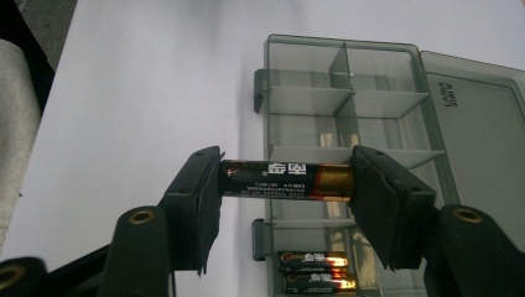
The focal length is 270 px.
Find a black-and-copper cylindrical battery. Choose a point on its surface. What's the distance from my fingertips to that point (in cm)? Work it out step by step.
Where the fingertips would meet: at (283, 169), depth ≈ 11.2 cm
Black-and-copper cylindrical battery: at (250, 178), depth ≈ 8.5 cm
Ahead = object depth - fingertip depth = 8.5 - 11.2 = -2.7 cm
Right of the fingertips ≈ -1.2 cm
Down from the fingertips ≈ 0.1 cm
Distance = √(ahead² + right² + down²) = √((-2.7)² + (-1.2)² + 0.1²) = 3.0 cm
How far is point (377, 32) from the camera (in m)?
0.282
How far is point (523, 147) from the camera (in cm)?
24.8
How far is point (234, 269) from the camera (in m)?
0.191
